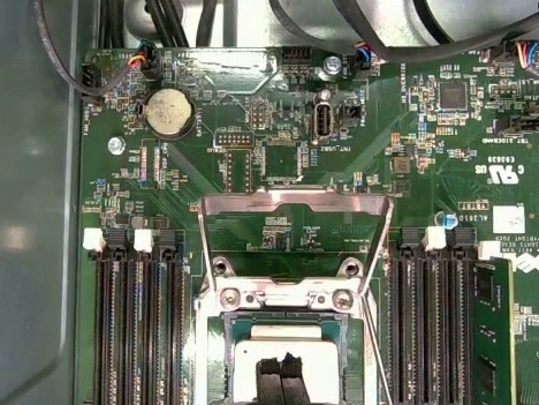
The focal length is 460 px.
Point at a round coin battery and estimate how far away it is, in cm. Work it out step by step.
Position in the image: (169, 111)
Edges: (151, 95), (187, 132)
Apparent size = √((187 - 151)² + (132 - 95)²) = 52 px
True size ≈ 2.3 cm
Depth = focal length · true size / apparent size = 460 · 2.3 / 52 = 20.3 cm
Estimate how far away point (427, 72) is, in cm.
19.7
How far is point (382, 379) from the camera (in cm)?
18.6
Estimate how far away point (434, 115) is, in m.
0.196
